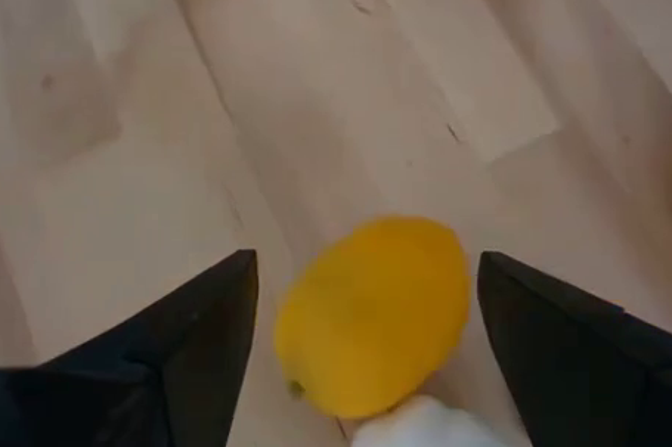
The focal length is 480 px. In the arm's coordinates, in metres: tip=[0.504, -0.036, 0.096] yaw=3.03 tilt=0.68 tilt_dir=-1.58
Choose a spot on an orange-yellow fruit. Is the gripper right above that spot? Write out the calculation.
Orange-yellow fruit: at (374, 312)
Spot straight below the gripper: (377, 295)
Offset right in the image ≈ -0.001 m
Offset up in the image ≈ -0.005 m
Image right, in the arm's axes = (cos(yaw), sin(yaw)) = (cos(3.03), sin(3.03)) = (-0.994, 0.111)
Image up, in the arm's axes = (-sin(yaw), cos(yaw)) = (-0.111, -0.994)
Move = offset right * image right + offset up * image up = -0.001 * (-0.994, 0.111) + (-0.005) * (-0.111, -0.994) = (0.002, 0.005) m
Goal = tip + move = (0.504, -0.036) + (0.002, 0.005) = (0.506, -0.031) m
Length of the move = sqrt(0.002^2 + 0.005^2) = 0.005 m
Lined up (within 0.02 m)? 0.005 < 0.02, so yes
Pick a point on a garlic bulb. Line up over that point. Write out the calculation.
Garlic bulb: at (426, 430)
Spot straight below the gripper: (377, 295)
Offset right in the image ≈ 0.014 m
Offset up in the image ≈ -0.040 m
Image right, in the arm's axes = (cos(yaw), sin(yaw)) = (cos(3.03), sin(3.03)) = (-0.994, 0.111)
Image up, in the arm's axes = (-sin(yaw), cos(yaw)) = (-0.111, -0.994)
Move = offset right * image right + offset up * image up = 0.014 * (-0.994, 0.111) + (-0.040) * (-0.111, -0.994) = (-0.009, 0.041) m
Goal = tip + move = (0.504, -0.036) + (-0.009, 0.041) = (0.495, 0.005) m
Length of the move = sqrt((-0.009)^2 + 0.041^2) = 0.042 m
Already lined up (within 0.02 m)? 0.042 >= 0.02, so no
